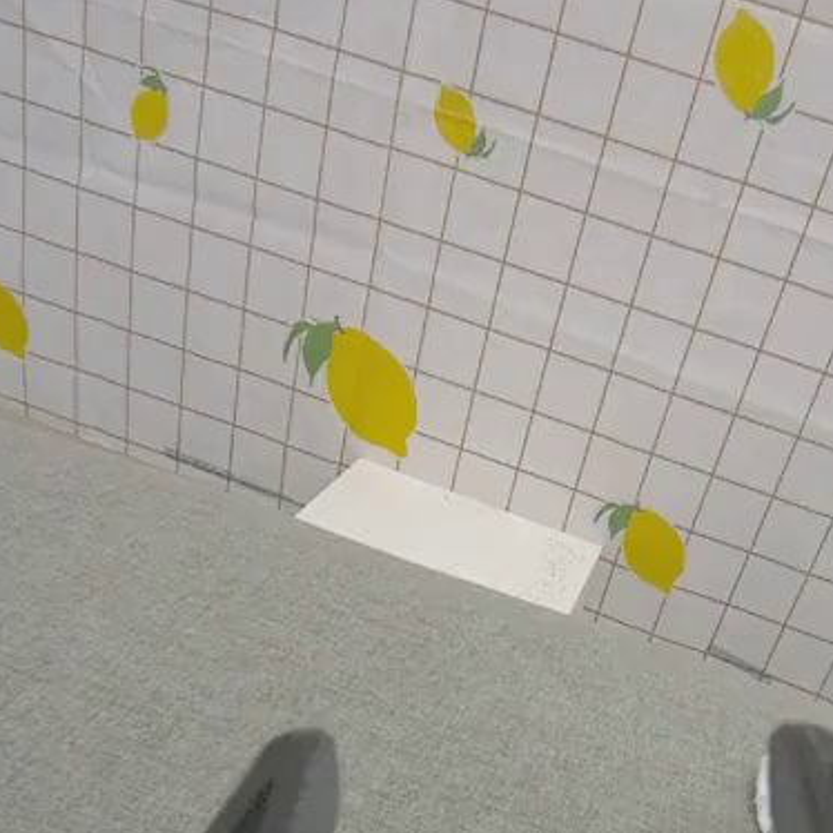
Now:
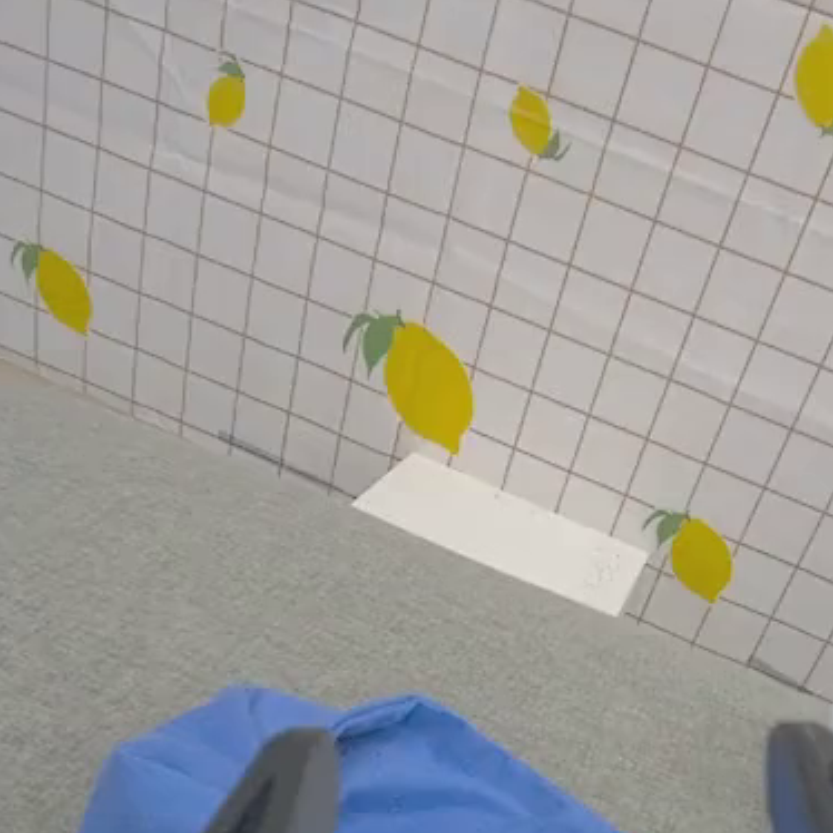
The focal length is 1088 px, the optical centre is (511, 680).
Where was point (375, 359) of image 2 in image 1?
[316, 367]
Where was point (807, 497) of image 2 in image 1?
[754, 482]
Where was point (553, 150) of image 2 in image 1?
[480, 147]
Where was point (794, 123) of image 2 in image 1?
[717, 109]
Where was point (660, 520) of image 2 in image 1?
[611, 512]
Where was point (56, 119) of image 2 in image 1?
out of view
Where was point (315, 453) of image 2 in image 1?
[262, 464]
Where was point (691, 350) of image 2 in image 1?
[630, 341]
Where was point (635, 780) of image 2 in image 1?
[561, 768]
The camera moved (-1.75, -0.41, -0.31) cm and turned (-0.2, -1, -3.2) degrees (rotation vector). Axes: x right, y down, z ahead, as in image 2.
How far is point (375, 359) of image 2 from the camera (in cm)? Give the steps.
Match in image 1: (316, 367)
Lens distortion: small
With the camera's turn undone = (316, 367) rotated by (0.2, 1, 3.2) degrees = (353, 354)
Shift in x = 353 − 375 = -22 px
Pixels from centre = 353 − 511 = -158 px
Depth = (focal length × move right − pixels from centre × move ahead) ÷ shift = (1088 × (-1.75) − (-158) × (-0.31)) ÷ (-22) = (-1904 − 48.98) ÷ (-22) = -1952.98 ÷ (-22) = 88.8 cm
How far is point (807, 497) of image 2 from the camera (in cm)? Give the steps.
Match in image 1: (754, 482)
Lens distortion: small
With the camera's turn undone = (754, 482) rotated by (0.2, 1, 3.2) degrees = (785, 492)
Shift in x = 785 − 807 = -22 px
Pixels from centre = 785 − 511 = 274 px
Depth = (focal length × move right − pixels from centre × move ahead) ÷ shift = (1088 × (-1.75) − 274 × (-0.31)) ÷ (-22) = (-1904 − (-84.94)) ÷ (-22) = -1819.06 ÷ (-22) = 82.7 cm
